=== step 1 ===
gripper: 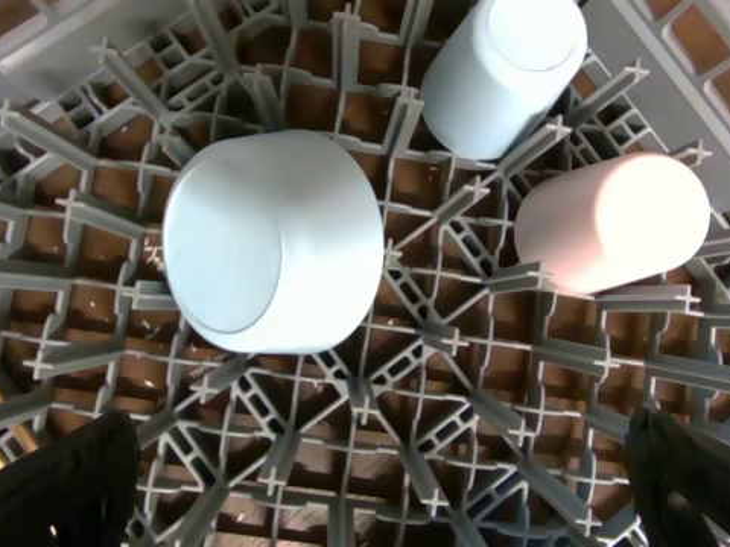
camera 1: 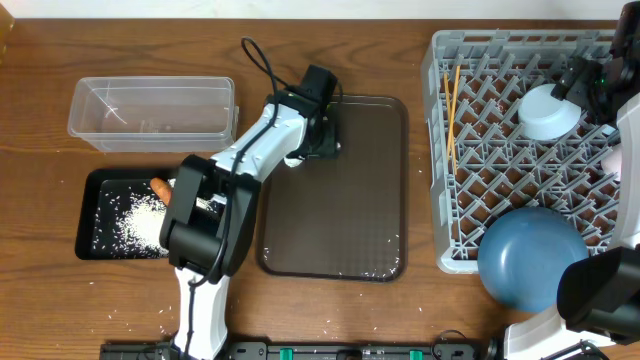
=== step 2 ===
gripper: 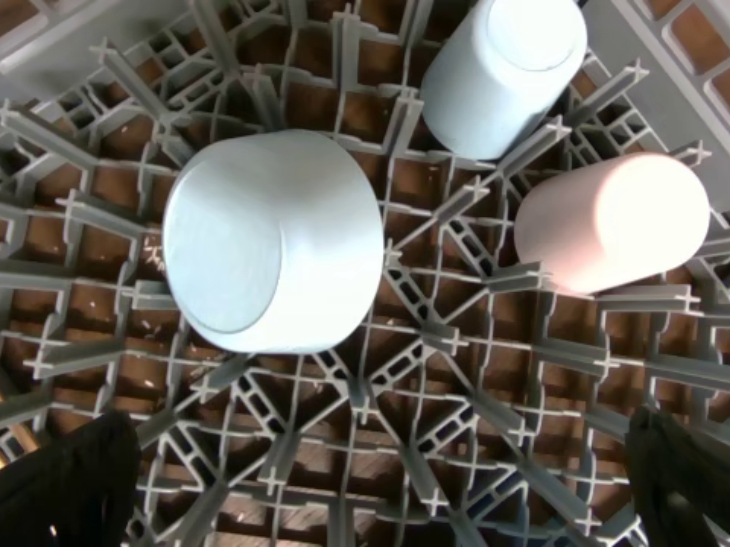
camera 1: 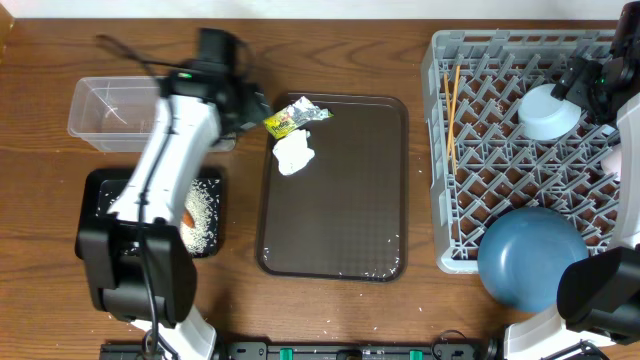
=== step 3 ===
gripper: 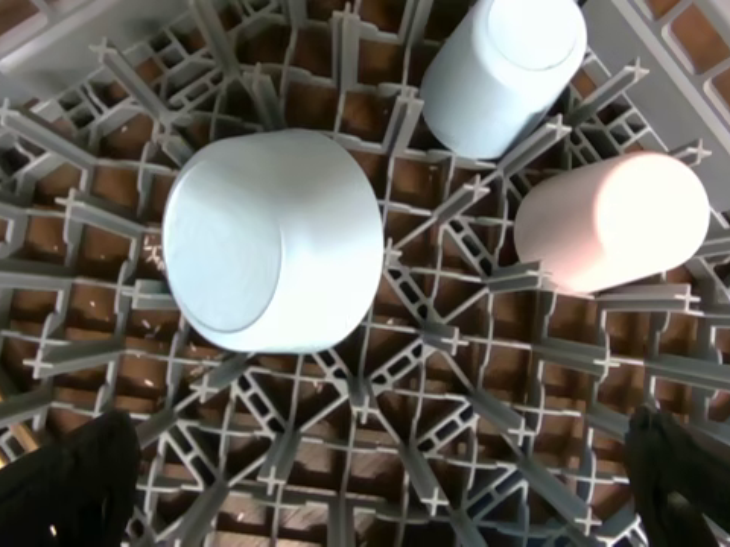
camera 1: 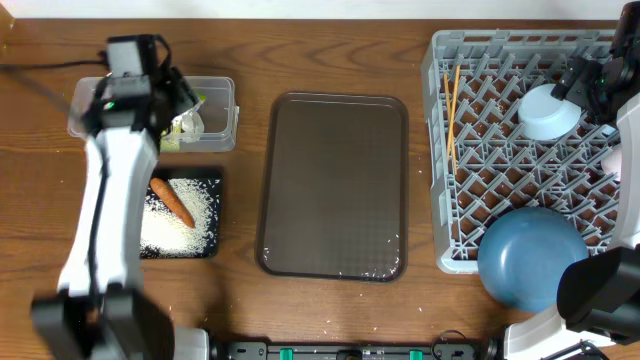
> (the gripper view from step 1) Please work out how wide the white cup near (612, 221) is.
5.8 centimeters
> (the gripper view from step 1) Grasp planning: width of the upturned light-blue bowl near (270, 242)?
11.0 centimeters
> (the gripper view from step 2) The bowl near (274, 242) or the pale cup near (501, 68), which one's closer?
The bowl
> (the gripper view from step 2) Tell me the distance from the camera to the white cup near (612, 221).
22.2 centimeters
